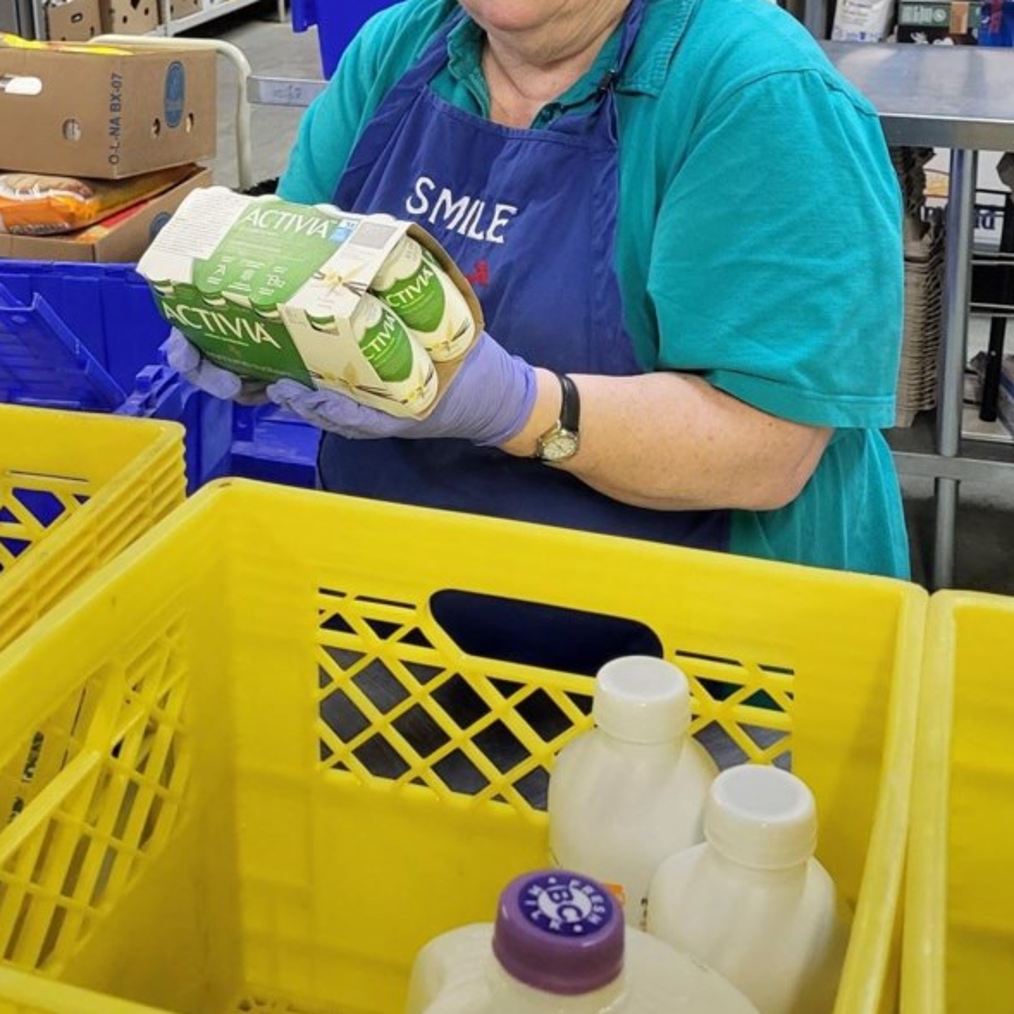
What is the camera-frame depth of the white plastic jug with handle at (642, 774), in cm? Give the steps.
Edges: (681, 670), (583, 875)
True span parallel to the image plane ≈ 12.2 cm
Span in the image = √((681 − 583)² + (875 − 670)²) = 227 px
Focal length ≈ 1660 px
Depth = focal length × true span ÷ span in the image = 1660 × 12.2 ÷ 227 = 89.2 cm
